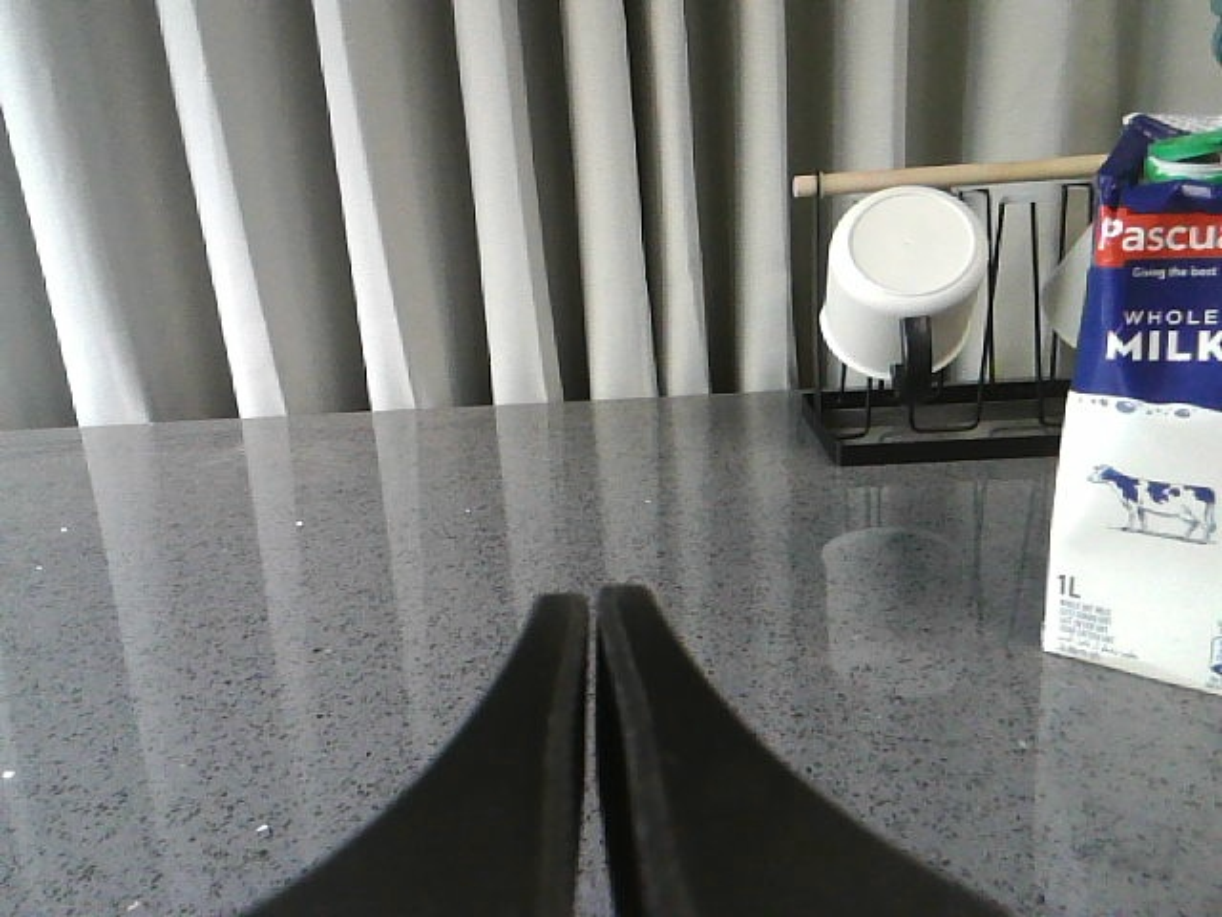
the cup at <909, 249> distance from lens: 0.54 m
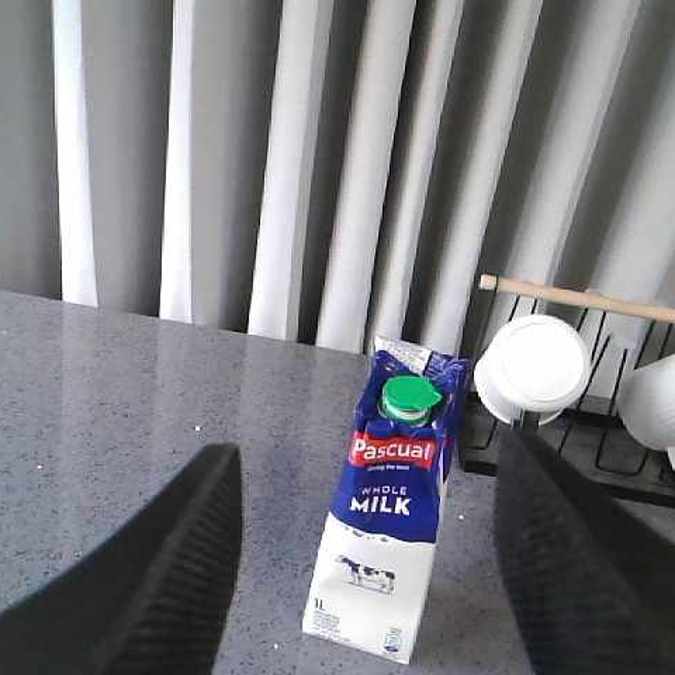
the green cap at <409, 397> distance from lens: 0.40 m
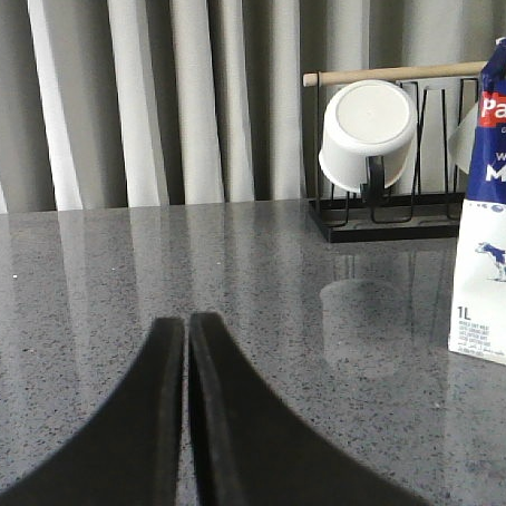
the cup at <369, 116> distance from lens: 0.54 m
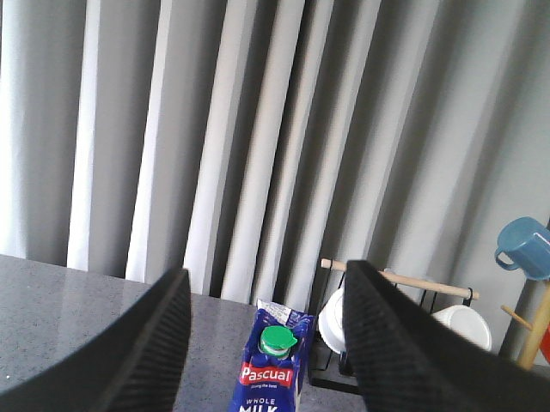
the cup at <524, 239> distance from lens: 0.63 m
